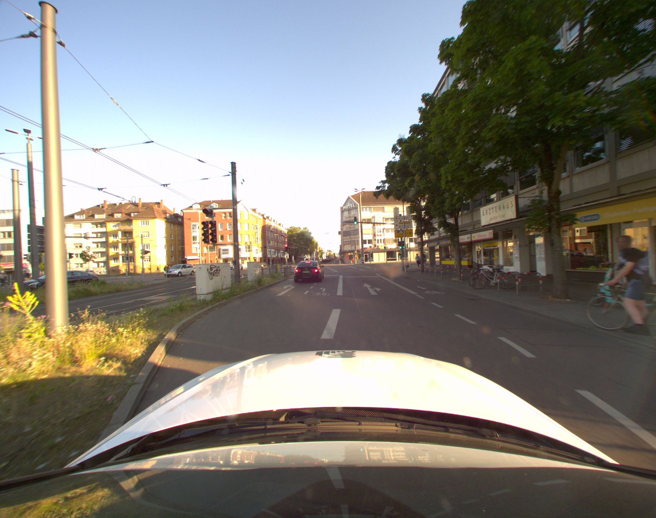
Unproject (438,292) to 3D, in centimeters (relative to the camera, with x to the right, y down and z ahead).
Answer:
(485, 155, 1121)

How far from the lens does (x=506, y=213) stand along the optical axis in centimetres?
1410

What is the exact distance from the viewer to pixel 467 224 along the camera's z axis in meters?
21.9

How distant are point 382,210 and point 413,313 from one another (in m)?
65.5

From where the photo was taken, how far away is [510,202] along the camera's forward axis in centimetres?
1367

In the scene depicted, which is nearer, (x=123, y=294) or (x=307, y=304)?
(x=307, y=304)

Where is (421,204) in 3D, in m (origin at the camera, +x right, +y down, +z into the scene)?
(7.73, -4.59, 21.45)

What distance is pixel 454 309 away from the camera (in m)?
7.36

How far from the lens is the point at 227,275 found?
10.5 metres

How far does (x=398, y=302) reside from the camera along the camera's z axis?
8803 millimetres

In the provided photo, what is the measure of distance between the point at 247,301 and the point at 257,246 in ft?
236

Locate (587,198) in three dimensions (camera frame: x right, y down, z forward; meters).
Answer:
(11.63, -2.65, 11.22)

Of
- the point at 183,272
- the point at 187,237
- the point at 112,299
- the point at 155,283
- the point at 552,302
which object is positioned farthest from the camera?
the point at 187,237

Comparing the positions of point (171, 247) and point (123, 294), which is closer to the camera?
point (123, 294)

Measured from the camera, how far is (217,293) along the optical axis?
9.51 meters

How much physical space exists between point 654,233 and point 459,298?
26.7ft

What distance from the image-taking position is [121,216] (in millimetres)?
69991

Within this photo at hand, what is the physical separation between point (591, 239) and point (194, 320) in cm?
1753

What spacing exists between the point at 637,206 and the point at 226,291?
13919 mm

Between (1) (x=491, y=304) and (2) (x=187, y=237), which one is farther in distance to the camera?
(2) (x=187, y=237)

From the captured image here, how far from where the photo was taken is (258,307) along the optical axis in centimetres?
810

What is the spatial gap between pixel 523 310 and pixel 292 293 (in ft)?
28.3

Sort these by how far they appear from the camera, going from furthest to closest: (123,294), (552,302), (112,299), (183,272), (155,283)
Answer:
(183,272) → (155,283) → (123,294) → (112,299) → (552,302)
